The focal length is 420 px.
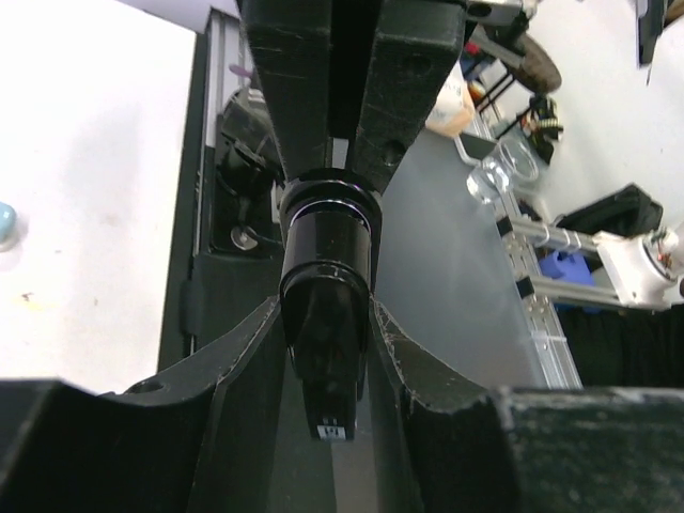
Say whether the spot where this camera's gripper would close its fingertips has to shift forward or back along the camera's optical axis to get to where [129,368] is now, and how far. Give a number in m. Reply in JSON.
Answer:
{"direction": "forward", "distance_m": 0.207}

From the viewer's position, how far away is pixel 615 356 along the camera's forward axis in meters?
0.85

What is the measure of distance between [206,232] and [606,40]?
256.5 cm

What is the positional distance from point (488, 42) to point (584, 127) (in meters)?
1.37

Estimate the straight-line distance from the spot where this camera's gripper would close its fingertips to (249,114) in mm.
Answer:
290

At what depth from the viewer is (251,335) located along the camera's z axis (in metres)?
0.11

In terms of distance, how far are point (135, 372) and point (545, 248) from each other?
72.2 cm

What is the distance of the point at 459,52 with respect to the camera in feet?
0.34

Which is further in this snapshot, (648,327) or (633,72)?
(633,72)

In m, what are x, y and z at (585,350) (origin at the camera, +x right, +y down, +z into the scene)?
(0.506, 0.183, 0.859)

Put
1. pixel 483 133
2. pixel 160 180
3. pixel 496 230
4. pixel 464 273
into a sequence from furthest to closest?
pixel 483 133
pixel 496 230
pixel 464 273
pixel 160 180

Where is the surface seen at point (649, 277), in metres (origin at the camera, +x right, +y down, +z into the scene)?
(0.598, 0.031, 0.802)

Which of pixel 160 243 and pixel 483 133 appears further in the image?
pixel 483 133

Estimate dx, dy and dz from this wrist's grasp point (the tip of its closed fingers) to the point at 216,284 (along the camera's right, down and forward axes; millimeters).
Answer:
(-122, 7, 282)

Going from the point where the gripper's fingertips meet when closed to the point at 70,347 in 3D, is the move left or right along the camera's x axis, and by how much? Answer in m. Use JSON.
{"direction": "left", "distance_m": 0.216}

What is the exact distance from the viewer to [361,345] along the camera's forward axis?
4.94 inches

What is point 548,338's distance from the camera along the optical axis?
671 millimetres

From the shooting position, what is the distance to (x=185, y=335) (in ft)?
1.30

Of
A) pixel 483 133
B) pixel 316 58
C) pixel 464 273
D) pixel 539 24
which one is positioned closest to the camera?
pixel 316 58

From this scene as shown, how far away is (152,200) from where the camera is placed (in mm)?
438

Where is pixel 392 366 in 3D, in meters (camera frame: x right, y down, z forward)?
(0.011, 0.022, 0.087)

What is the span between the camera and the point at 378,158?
140 millimetres

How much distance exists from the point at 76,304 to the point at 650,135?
7.925ft

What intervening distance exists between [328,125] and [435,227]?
0.55 meters

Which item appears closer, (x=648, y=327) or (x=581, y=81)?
(x=648, y=327)

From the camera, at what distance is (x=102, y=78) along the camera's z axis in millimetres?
474

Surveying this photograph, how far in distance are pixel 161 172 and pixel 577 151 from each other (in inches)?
94.16
